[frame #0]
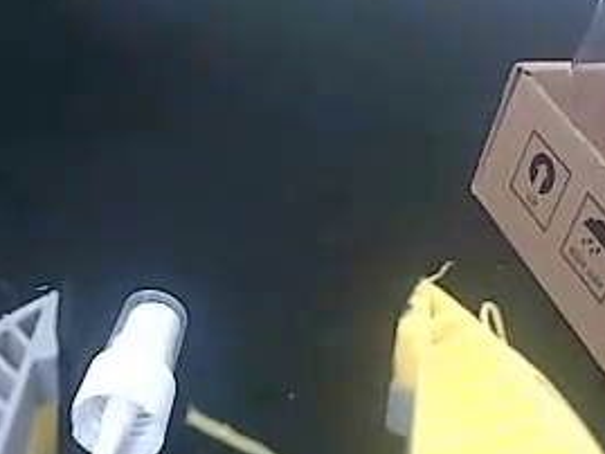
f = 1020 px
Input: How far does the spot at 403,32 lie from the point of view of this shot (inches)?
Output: ~18.0 inches
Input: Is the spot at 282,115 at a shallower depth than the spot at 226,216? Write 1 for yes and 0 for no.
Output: 0
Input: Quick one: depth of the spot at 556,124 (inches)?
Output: ~13.0 inches
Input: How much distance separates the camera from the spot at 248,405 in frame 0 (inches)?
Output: ~10.9 inches
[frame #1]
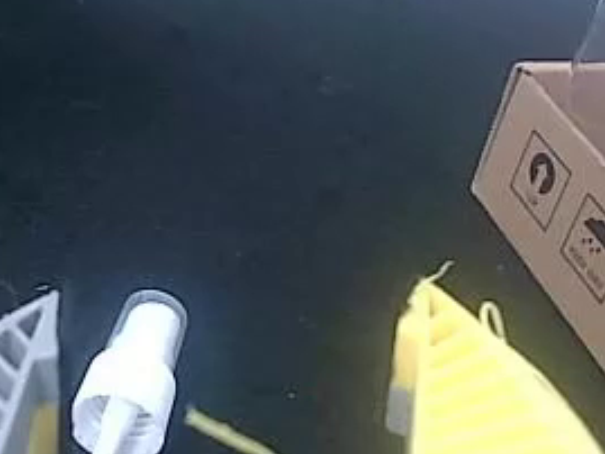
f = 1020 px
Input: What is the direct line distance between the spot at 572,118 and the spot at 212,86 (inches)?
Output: ~5.2 inches
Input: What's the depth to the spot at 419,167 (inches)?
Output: ~14.9 inches
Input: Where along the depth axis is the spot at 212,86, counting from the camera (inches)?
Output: ~15.5 inches
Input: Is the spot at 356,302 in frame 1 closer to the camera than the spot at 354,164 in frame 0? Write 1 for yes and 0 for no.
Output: 1
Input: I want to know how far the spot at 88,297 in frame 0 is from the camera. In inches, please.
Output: ~11.6 inches
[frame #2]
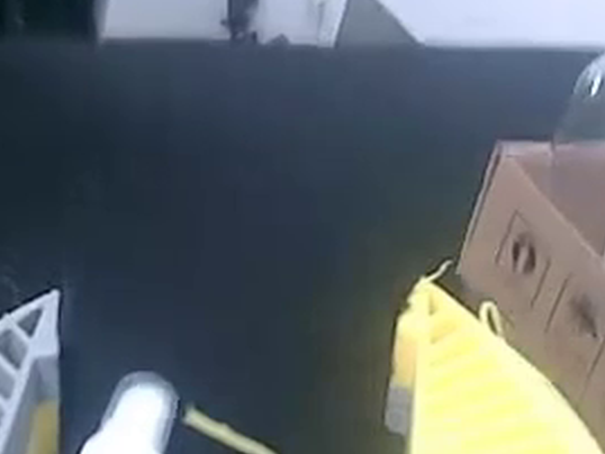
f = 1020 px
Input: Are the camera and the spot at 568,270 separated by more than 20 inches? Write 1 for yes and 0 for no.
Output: 0
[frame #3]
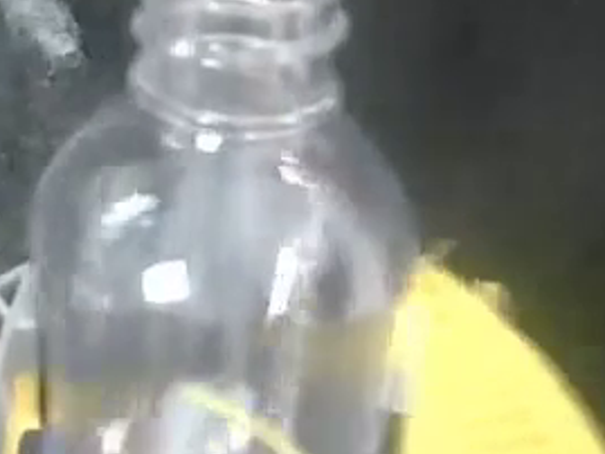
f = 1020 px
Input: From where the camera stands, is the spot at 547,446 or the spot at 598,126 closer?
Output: the spot at 547,446
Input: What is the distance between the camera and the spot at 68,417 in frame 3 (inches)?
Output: ~4.9 inches
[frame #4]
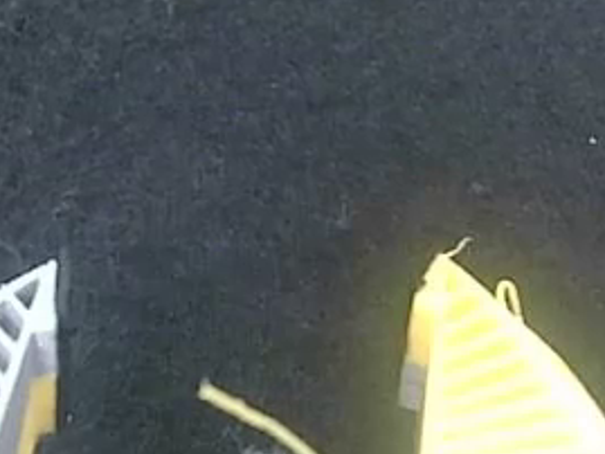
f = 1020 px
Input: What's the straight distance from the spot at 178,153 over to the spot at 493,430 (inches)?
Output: ~3.4 inches
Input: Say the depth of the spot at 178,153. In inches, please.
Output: ~7.1 inches
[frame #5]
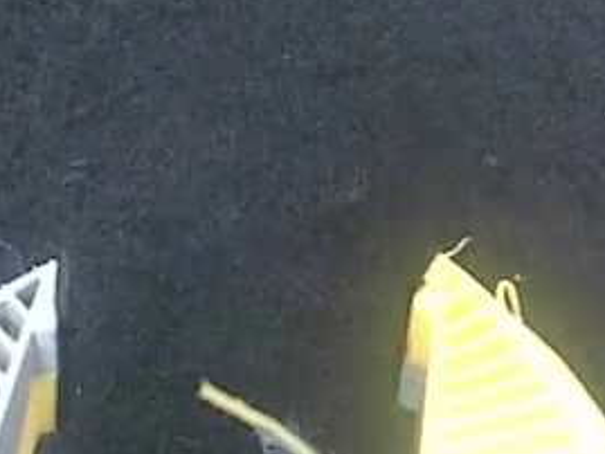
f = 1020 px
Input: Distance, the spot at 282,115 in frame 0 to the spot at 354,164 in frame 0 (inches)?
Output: ~1.4 inches
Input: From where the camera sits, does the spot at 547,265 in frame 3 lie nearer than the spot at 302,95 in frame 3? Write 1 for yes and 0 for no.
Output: 0
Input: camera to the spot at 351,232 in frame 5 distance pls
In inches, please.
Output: ~7.3 inches
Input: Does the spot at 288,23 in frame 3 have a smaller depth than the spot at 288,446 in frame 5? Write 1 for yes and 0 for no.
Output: 1
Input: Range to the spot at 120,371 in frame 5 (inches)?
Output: ~6.5 inches
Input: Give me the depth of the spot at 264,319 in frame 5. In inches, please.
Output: ~6.9 inches
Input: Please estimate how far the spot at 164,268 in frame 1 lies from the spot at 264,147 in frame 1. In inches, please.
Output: ~3.1 inches
